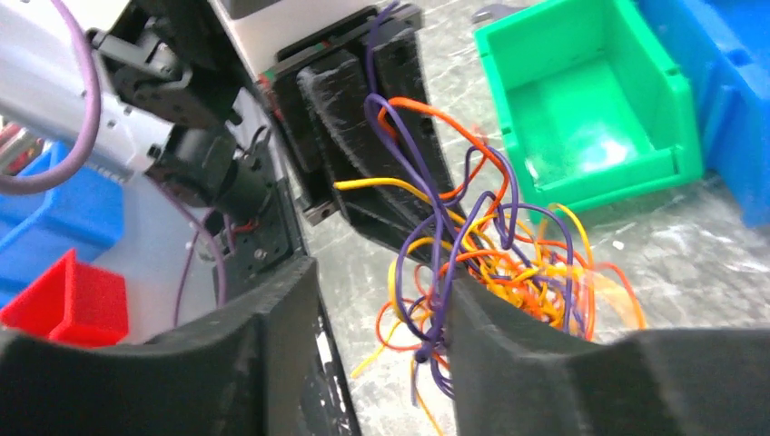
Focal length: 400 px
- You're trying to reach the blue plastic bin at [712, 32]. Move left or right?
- Right, no doubt.
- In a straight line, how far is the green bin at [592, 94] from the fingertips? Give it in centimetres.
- Estimated at 32.0 cm.
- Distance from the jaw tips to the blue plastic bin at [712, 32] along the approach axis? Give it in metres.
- The blue plastic bin at [712, 32] is 0.146 m ahead.
